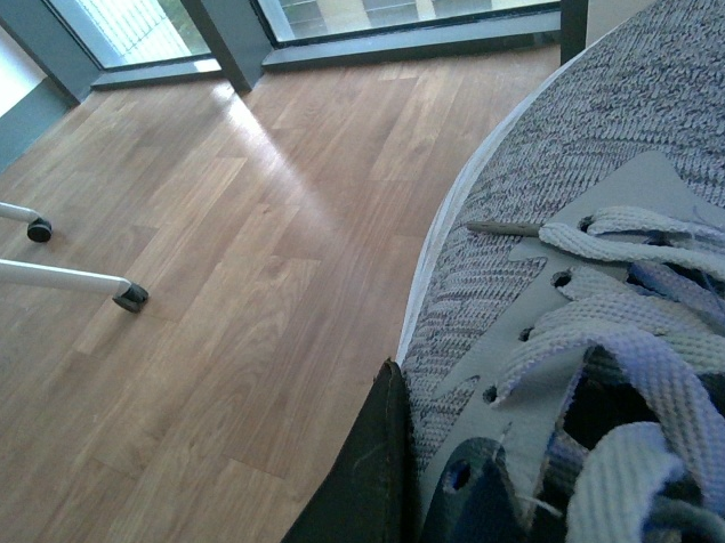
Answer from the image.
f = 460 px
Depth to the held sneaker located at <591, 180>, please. around 9.4 cm
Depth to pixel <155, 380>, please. around 78.0 cm
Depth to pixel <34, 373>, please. around 91.1 cm
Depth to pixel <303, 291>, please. around 78.2 cm
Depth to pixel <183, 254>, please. around 98.0 cm
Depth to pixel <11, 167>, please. around 175.2 cm
